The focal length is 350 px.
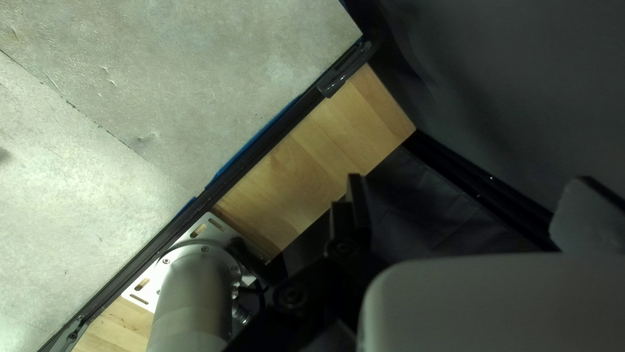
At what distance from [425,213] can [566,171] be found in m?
0.278

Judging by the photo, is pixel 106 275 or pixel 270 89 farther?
pixel 106 275

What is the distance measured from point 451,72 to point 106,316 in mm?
614

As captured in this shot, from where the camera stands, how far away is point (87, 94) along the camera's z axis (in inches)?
15.64

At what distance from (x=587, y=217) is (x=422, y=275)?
96 millimetres

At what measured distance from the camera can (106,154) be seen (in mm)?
428

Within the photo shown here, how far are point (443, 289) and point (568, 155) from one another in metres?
0.400

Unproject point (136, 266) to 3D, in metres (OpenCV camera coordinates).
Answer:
(-0.245, 0.125, 0.485)

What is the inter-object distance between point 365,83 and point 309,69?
8.1cm

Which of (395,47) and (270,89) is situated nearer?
(270,89)

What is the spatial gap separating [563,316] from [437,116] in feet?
2.030

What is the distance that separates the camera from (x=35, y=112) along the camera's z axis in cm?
39.3

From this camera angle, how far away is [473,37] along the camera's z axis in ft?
1.259

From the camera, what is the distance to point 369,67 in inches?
18.07

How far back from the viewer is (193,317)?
384mm

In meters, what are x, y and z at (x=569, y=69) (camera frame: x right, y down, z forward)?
(0.221, -0.093, 0.299)

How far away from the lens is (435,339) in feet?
0.215

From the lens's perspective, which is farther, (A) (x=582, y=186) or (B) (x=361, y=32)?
(B) (x=361, y=32)

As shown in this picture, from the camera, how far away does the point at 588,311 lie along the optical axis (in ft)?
0.223

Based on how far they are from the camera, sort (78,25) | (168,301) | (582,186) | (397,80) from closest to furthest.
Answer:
(582,186), (78,25), (168,301), (397,80)

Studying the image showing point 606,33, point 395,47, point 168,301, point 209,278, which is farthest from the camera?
point 395,47

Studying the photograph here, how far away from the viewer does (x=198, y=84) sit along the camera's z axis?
0.419 m

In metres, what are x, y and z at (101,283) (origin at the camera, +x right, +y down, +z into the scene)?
(-0.302, 0.152, 0.497)
